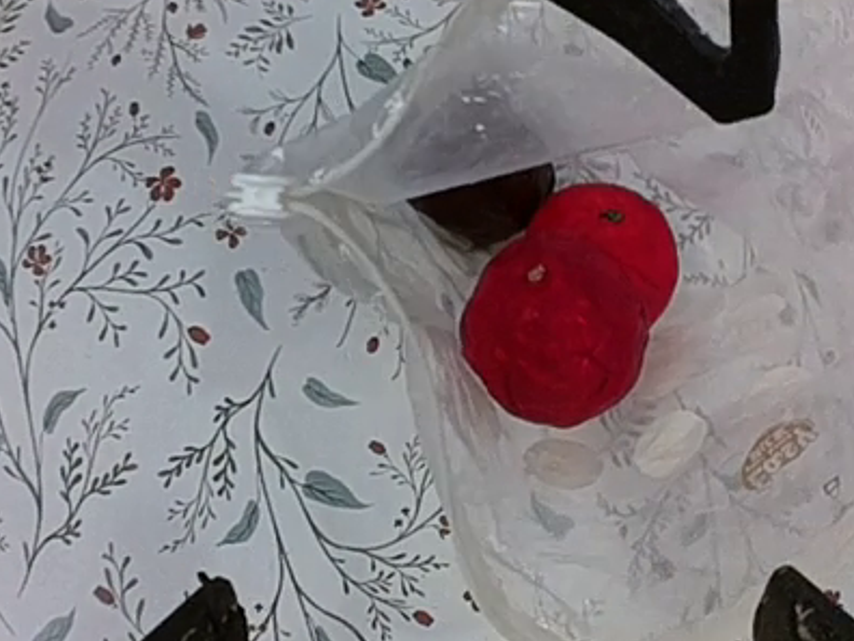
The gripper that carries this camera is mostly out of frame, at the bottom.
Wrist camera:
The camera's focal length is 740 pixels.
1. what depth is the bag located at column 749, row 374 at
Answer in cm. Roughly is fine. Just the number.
37
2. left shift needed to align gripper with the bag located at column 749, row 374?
No.
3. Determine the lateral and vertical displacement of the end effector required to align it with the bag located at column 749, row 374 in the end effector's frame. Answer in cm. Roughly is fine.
14 right and 13 down
